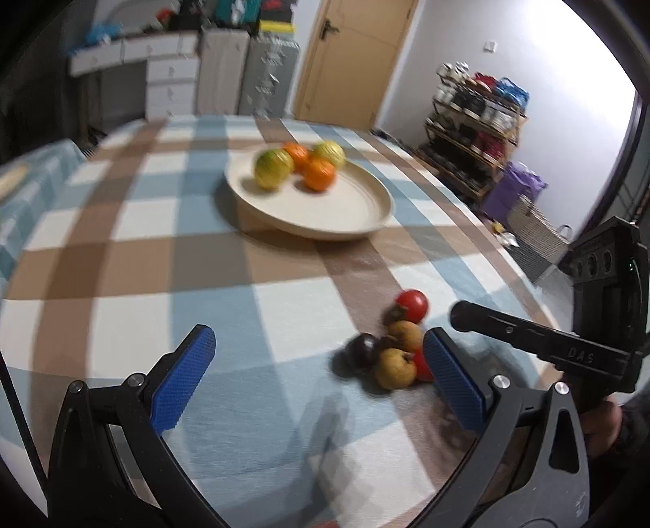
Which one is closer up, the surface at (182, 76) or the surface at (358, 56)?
the surface at (182, 76)
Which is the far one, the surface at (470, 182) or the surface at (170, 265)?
the surface at (470, 182)
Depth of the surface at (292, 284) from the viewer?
20 centimeters
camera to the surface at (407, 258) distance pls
26 centimeters
